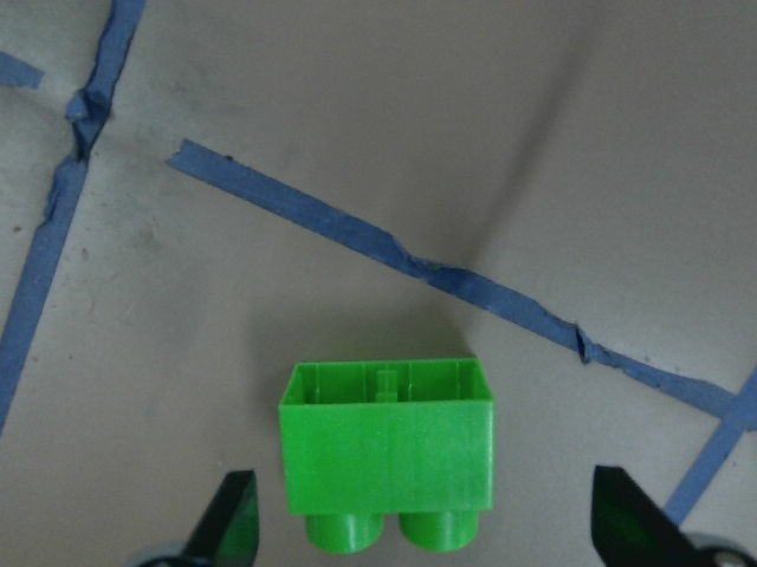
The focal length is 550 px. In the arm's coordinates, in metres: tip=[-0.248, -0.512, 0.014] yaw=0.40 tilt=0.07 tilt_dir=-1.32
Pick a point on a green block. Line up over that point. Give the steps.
Green block: at (393, 436)
Where the gripper would land: (420, 474)
Gap right in the image ≈ -0.008 m
Gap up in the image ≈ 0.013 m
Image right, in the arm's axes = (cos(yaw), sin(yaw)) = (cos(0.40), sin(0.40)) = (0.921, 0.389)
Image up, in the arm's axes = (-sin(yaw), cos(yaw)) = (-0.389, 0.921)
Move = gap right × image right + gap up × image up = -0.008 × (0.921, 0.389) + 0.013 × (-0.389, 0.921) = (-0.012, 0.009) m
New position = tip + move = (-0.248, -0.512) + (-0.012, 0.009) = (-0.260, -0.503) m
Distance to move = √((-0.012)² + 0.009²) = 0.015 m
Lined up to begin with (within 0.02 m)? 0.015 < 0.02, so yes
